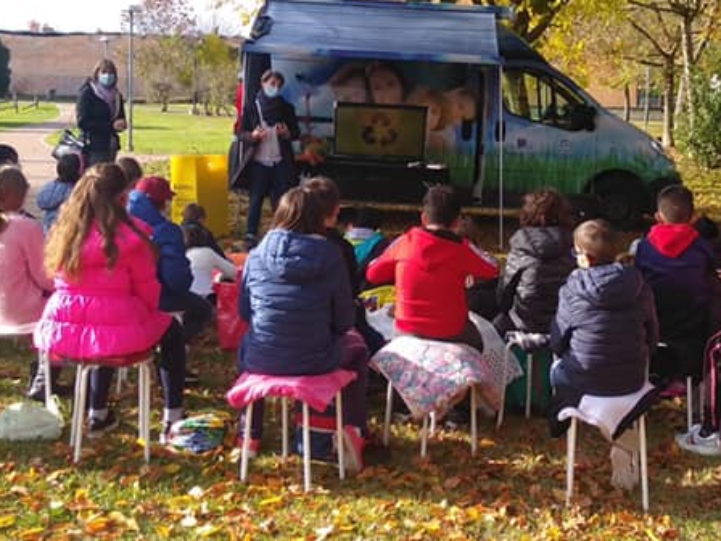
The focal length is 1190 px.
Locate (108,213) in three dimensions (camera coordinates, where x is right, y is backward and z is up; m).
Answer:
(-1.27, -6.13, 0.30)

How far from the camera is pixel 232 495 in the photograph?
234 inches

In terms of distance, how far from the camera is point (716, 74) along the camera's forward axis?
87.3ft

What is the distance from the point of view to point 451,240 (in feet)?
21.1

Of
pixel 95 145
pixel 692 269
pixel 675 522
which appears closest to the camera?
pixel 675 522

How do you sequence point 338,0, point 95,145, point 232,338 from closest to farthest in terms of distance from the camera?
1. point 232,338
2. point 95,145
3. point 338,0

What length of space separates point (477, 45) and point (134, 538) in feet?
29.1

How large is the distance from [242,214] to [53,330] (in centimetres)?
1036

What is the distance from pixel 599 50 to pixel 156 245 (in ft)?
116

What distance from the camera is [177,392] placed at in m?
6.81

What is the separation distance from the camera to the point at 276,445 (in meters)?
6.74

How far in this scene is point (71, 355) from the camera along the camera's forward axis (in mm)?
6167

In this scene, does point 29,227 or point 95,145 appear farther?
point 95,145

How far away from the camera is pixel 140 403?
21.1 ft

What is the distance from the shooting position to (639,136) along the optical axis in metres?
14.2

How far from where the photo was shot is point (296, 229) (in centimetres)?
600

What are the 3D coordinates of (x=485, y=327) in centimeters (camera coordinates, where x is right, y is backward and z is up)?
(72, -686, -33)

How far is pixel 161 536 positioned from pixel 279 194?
7990 mm

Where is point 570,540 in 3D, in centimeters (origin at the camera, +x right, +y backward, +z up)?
(95, -540, -121)

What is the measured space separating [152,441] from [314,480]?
1.08m

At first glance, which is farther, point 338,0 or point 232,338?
point 338,0

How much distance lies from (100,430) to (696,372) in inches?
133

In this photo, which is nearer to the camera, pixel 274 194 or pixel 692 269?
pixel 692 269
